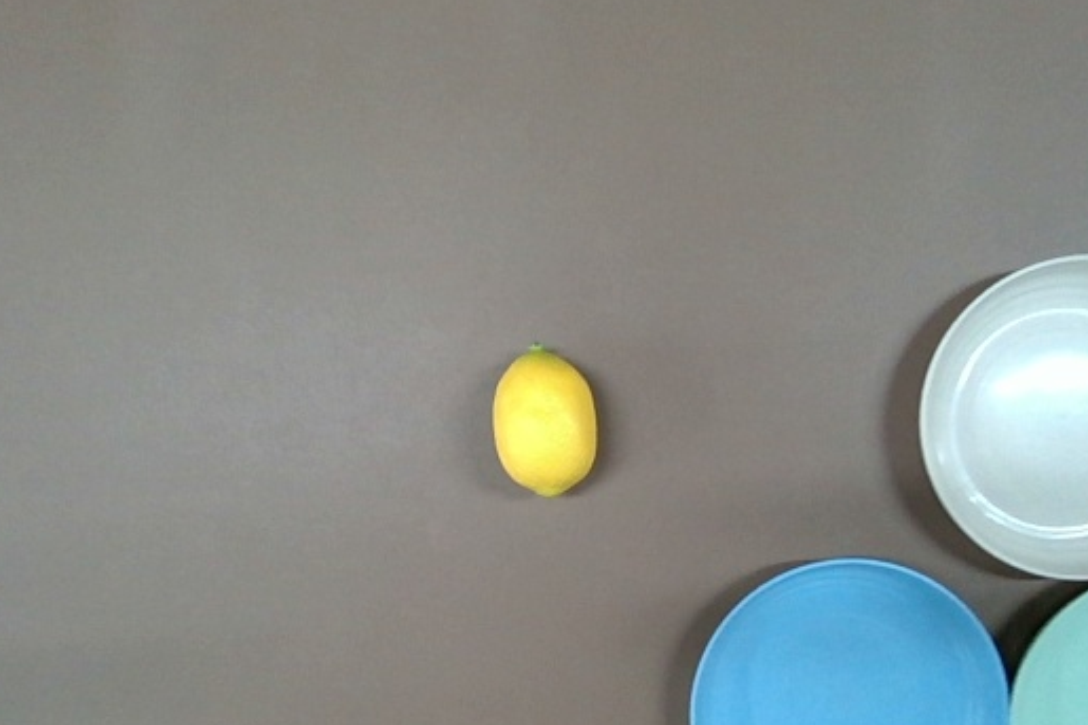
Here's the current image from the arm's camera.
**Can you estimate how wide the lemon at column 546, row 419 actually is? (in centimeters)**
About 6.3 cm

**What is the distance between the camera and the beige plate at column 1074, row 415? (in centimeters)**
About 51.1 cm

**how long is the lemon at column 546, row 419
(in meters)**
About 0.090 m

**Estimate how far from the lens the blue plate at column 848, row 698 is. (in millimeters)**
About 525 mm

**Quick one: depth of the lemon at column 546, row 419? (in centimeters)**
About 48.0 cm

